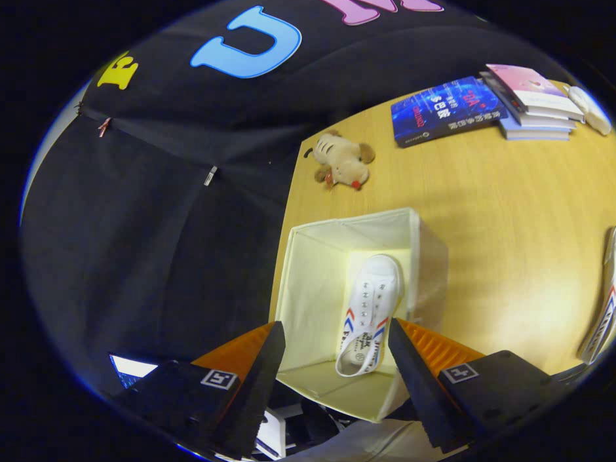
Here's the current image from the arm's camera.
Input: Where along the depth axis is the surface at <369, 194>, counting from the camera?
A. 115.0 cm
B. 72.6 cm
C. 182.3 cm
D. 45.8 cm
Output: D. 45.8 cm
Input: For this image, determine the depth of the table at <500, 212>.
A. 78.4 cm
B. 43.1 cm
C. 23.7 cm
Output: C. 23.7 cm
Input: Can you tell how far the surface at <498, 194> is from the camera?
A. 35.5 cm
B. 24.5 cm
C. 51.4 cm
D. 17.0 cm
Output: B. 24.5 cm
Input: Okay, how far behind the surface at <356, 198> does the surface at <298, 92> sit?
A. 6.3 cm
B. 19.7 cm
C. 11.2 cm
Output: C. 11.2 cm
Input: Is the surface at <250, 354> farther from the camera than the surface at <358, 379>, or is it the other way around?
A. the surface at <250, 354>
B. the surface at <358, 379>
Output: B. the surface at <358, 379>
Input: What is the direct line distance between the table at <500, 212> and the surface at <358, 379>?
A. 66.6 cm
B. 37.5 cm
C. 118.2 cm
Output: B. 37.5 cm
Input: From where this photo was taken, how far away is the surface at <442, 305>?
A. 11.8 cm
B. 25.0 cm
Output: B. 25.0 cm
